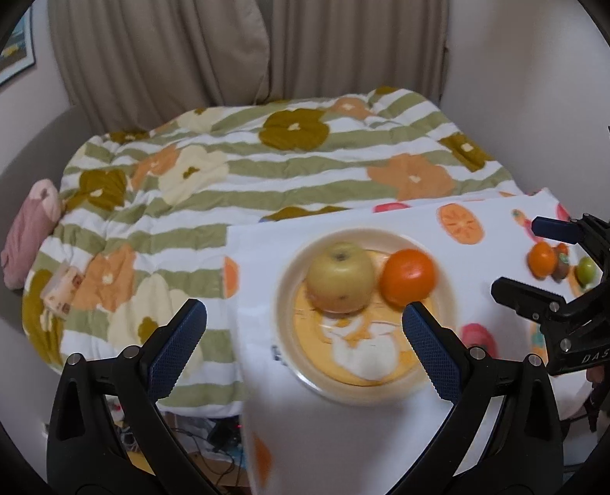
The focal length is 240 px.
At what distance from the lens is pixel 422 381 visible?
0.174 meters

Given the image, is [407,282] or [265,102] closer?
[407,282]

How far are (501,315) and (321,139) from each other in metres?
0.734

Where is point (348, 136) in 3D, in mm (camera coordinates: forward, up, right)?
(740, 373, 146)

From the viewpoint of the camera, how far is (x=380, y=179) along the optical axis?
0.650 meters

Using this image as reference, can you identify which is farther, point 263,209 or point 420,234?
point 263,209

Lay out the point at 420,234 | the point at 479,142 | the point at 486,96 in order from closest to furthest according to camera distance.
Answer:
1. the point at 420,234
2. the point at 486,96
3. the point at 479,142

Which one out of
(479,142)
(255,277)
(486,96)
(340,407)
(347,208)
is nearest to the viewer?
(340,407)

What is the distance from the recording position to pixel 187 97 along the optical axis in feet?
3.004

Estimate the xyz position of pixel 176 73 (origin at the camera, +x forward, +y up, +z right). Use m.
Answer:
(0.791, 0.818, -0.617)

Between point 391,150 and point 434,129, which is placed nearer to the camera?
point 391,150

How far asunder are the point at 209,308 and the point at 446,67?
1.621 meters

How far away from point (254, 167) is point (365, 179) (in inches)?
13.19

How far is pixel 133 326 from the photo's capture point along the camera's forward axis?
0.424 metres

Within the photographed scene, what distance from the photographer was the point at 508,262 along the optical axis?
274 mm

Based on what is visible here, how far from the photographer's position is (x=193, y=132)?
0.908 meters

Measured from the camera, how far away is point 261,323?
0.818 ft

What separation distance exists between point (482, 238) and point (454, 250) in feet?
0.230

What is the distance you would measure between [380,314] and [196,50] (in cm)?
123.1

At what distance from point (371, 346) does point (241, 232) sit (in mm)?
233

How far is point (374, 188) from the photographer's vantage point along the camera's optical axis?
624mm

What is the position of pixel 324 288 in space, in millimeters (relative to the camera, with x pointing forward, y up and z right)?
(215, -37, 18)

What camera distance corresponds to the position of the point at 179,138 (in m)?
0.883
